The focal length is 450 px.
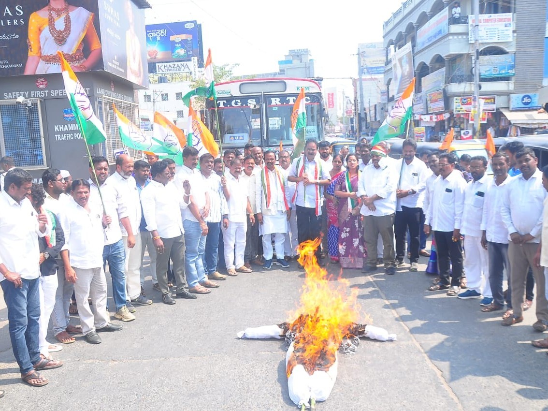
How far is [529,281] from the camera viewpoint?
5.40 meters

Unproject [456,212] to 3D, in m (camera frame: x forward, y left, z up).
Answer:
(6.00, -2.43, -0.09)

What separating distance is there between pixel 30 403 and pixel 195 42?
58.7 m

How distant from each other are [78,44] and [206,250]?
7.01m

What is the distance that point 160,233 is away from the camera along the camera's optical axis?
237 inches

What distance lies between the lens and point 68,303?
525cm

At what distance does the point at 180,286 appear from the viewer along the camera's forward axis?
20.5 ft

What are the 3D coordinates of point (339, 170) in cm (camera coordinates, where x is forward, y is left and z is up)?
(780, -114, 60)

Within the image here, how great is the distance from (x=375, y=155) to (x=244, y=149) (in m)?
3.21

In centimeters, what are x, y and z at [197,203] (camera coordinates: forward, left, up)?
(655, 110, 2)

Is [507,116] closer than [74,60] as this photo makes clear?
No

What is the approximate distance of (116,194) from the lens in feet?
18.4

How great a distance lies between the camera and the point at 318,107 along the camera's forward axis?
11.1 meters

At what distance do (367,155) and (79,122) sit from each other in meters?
4.75

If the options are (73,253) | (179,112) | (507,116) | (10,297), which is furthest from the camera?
(179,112)

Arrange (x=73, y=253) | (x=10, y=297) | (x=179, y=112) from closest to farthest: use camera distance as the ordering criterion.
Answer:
(x=10, y=297) → (x=73, y=253) → (x=179, y=112)

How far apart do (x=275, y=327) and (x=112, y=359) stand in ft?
5.46

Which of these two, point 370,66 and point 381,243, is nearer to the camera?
point 381,243

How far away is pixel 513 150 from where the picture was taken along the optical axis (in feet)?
17.2

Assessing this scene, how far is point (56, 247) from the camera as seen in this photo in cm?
453

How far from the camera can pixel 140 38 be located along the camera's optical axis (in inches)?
568

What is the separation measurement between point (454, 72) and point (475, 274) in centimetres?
2560

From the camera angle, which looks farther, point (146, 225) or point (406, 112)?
point (406, 112)
